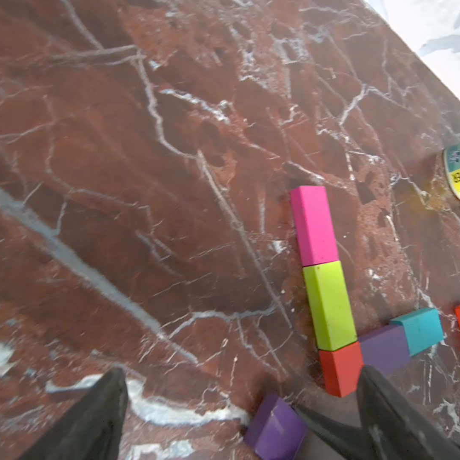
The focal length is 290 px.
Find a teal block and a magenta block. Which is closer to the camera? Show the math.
Teal block: pixel (421, 331), depth ≈ 26.7 cm
Magenta block: pixel (313, 226), depth ≈ 22.8 cm
Compare the depths: 22.8 < 26.7
Closer to the camera: magenta block
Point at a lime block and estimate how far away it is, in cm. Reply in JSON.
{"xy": [330, 304], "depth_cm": 21.9}
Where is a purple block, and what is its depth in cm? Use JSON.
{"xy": [386, 348], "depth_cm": 23.9}
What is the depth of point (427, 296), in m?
0.310
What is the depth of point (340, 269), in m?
0.233
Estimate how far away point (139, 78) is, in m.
0.198
